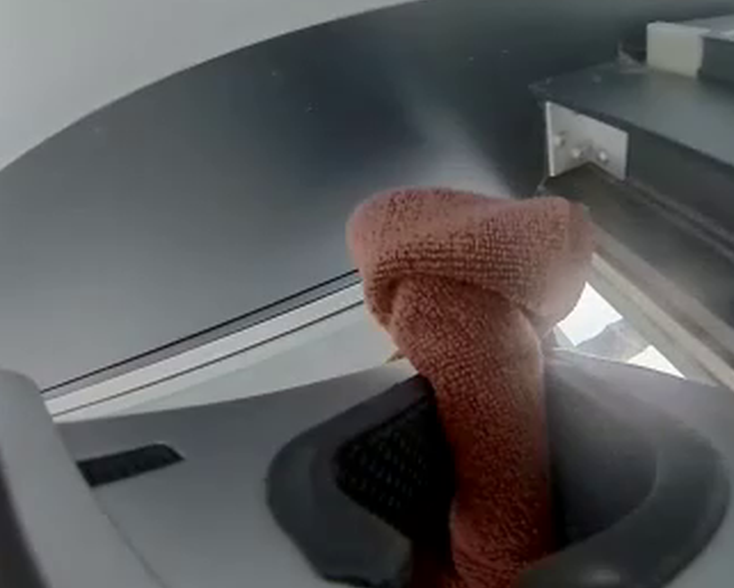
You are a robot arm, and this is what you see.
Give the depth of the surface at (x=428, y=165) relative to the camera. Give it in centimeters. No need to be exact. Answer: The distance between the lens and the surface at (x=428, y=165) is 15 cm.
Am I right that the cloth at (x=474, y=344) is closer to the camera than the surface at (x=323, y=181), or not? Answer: Yes
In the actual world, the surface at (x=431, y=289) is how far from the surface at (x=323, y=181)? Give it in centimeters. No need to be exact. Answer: Measured in 3D, the distance from the surface at (x=431, y=289) to the surface at (x=323, y=181) is 8 cm.
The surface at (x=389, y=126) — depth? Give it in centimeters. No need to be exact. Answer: The surface at (x=389, y=126) is at a depth of 14 cm.
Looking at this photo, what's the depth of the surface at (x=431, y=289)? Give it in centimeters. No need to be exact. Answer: The distance between the lens and the surface at (x=431, y=289) is 9 cm.
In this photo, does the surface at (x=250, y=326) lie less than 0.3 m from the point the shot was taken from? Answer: Yes
